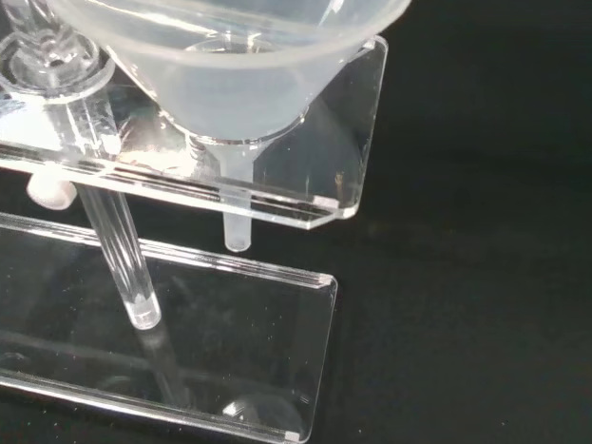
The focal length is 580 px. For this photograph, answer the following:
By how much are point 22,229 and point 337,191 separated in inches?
10.43

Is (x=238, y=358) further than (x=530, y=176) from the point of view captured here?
No

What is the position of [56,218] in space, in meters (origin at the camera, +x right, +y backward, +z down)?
(-0.147, -0.360, -0.002)

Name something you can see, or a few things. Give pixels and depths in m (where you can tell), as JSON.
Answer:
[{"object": "clear funnel stand", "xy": [307, 183]}, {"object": "translucent funnel", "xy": [231, 59], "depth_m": 0.114}]

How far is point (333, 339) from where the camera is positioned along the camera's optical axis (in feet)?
1.05

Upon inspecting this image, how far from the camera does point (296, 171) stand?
0.515ft

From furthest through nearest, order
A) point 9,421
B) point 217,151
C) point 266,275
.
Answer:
point 266,275
point 9,421
point 217,151

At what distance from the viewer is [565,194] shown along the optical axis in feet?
1.28

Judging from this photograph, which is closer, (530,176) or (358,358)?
(358,358)

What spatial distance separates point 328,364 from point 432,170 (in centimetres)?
16.1

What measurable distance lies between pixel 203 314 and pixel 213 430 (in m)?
0.06

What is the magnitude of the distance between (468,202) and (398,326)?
0.350 feet

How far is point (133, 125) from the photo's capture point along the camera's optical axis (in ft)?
0.54

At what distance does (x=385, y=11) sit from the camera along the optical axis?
132 millimetres

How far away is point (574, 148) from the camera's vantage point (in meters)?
0.41

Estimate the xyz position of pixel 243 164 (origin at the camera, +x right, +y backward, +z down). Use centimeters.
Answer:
(-1.4, -15.7, -1.6)

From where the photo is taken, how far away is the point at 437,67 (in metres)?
0.46

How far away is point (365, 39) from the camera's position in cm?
12.7
